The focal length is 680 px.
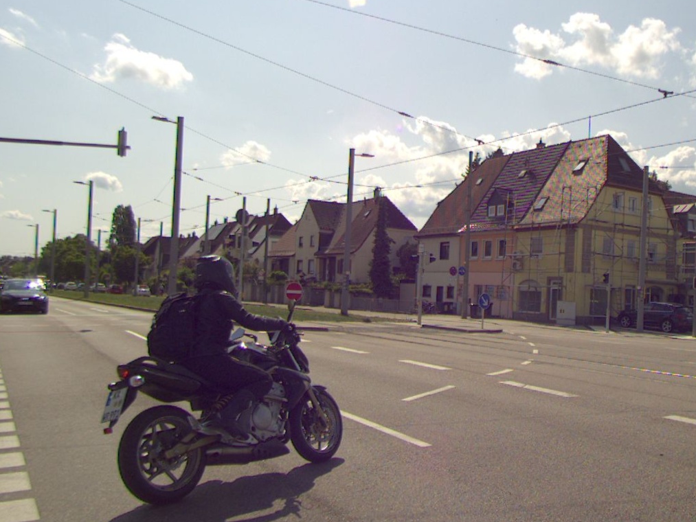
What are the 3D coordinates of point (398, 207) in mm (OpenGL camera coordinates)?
(5464, 5414, -70761)

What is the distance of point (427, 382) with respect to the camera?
30.8ft

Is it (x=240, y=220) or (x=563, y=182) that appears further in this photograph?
(x=563, y=182)

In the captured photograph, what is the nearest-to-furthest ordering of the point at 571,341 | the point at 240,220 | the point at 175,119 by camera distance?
the point at 571,341
the point at 240,220
the point at 175,119

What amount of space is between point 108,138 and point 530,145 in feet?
122

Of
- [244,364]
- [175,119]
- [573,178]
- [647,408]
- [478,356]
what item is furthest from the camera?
[573,178]

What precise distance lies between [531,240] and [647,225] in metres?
8.17

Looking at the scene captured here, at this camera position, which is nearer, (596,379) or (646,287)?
(596,379)

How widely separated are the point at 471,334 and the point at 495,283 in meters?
28.6

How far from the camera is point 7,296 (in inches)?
1146

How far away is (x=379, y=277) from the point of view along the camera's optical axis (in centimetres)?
5942

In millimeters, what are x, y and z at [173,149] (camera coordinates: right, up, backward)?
(-7911, 4931, -32387)

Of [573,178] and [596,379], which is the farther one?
[573,178]

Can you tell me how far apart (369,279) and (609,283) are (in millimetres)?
22559

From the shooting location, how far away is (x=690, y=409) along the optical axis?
7.73 m

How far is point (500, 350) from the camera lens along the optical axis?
15359 mm

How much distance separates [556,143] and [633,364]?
129ft

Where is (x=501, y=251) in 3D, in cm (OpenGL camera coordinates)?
(1110, 71, -4778)

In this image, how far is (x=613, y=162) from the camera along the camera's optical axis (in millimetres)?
44327

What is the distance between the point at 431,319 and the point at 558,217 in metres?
19.0

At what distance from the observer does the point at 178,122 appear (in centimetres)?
3249

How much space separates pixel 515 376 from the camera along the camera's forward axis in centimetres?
993

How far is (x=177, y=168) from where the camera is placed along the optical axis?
32.5 m
